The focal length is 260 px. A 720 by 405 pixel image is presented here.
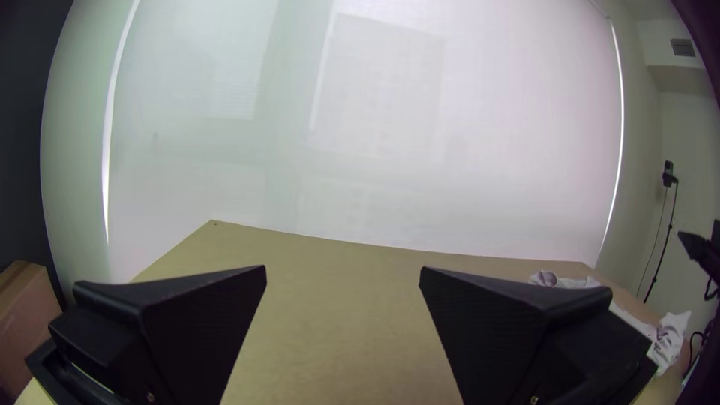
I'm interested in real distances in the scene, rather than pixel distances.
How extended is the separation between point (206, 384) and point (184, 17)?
2.523 ft

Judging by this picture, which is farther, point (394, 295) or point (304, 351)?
point (394, 295)

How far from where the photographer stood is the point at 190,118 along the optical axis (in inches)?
20.01

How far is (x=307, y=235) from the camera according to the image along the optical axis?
0.58 meters

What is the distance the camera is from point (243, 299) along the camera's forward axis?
0.08 meters

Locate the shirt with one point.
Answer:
[668,341]

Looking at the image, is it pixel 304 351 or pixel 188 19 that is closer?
pixel 304 351

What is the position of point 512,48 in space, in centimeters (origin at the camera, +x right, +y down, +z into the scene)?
(47.6, -44.4, 51.1)

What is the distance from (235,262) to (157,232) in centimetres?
35.5

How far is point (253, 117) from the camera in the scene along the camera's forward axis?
0.52 m

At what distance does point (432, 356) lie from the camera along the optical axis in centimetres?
25.2

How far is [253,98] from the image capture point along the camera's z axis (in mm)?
513

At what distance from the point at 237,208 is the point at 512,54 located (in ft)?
2.74

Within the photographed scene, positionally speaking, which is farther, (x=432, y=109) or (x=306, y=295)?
(x=432, y=109)

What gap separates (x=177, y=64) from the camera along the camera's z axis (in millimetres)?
474

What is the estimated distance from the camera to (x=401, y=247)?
23.54 inches

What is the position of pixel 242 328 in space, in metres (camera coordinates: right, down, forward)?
(-0.036, 0.045, 0.081)

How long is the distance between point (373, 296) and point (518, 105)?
62.2 centimetres
